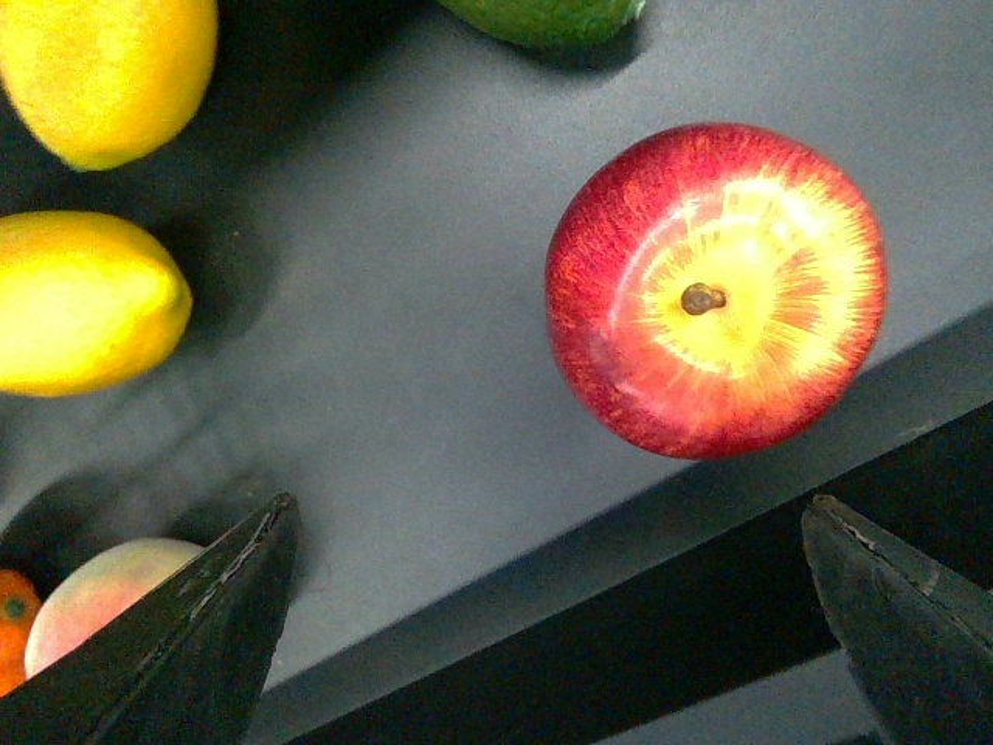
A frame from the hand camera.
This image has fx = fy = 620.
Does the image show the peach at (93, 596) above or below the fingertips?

below

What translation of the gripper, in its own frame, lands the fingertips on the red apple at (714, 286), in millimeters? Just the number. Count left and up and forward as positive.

[-35, 25, 39]

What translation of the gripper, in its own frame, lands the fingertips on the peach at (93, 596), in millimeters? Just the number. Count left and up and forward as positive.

[161, -118, 83]

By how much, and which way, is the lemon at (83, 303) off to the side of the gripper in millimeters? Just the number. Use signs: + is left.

141

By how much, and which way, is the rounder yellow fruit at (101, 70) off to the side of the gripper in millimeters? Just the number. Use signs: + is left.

121

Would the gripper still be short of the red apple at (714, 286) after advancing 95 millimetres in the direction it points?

no

